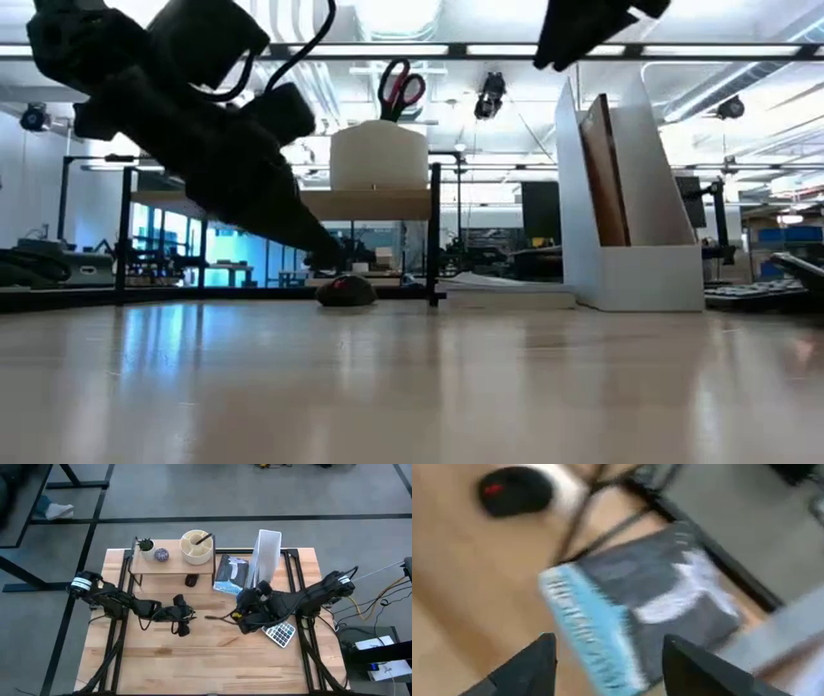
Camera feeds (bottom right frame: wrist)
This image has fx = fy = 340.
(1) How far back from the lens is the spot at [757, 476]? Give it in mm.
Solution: 2299 mm.
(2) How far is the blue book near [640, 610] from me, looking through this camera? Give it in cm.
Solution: 37.2 cm.
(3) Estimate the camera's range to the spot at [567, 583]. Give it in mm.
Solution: 356 mm.
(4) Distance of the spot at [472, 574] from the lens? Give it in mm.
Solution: 353 mm.
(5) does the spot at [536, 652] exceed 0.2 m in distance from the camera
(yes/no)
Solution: No.
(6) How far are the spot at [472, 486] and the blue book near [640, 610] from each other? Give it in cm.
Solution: 25.9 cm.
